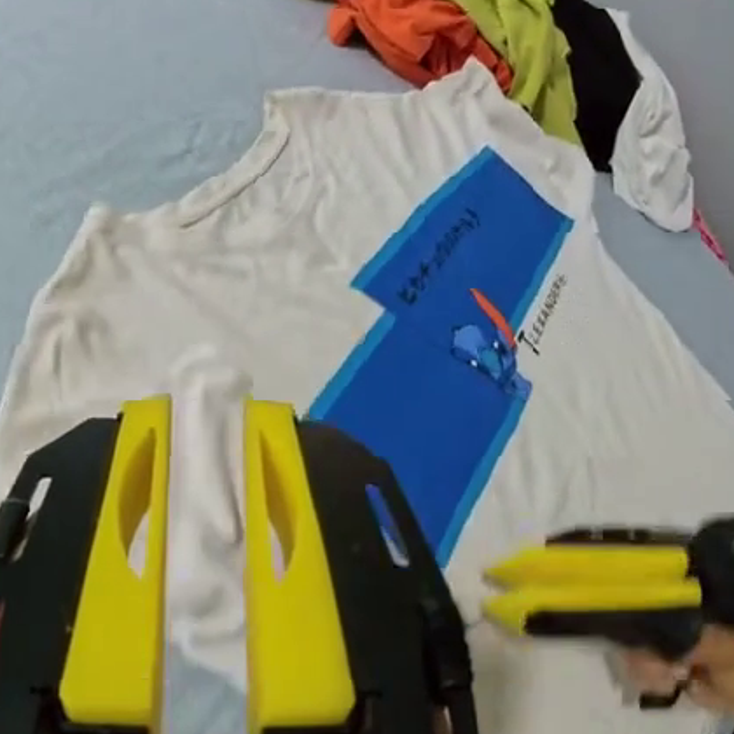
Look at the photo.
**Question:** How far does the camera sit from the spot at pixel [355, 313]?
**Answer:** Around 0.388 m

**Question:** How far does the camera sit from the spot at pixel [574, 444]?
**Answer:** Around 0.433 m

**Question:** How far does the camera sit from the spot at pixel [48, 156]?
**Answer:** Around 0.338 m

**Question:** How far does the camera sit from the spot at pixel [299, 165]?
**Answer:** Around 0.436 m

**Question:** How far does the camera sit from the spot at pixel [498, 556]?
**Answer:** Around 0.354 m

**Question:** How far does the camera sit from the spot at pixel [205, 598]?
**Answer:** Around 0.253 m

